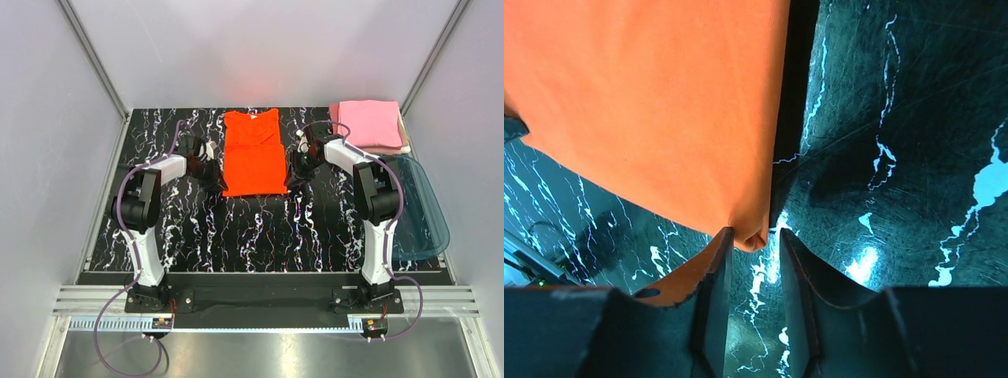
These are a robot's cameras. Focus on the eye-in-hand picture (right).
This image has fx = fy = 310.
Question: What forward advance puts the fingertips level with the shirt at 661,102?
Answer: approx. 0.041 meters

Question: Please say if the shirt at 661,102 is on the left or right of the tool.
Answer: left

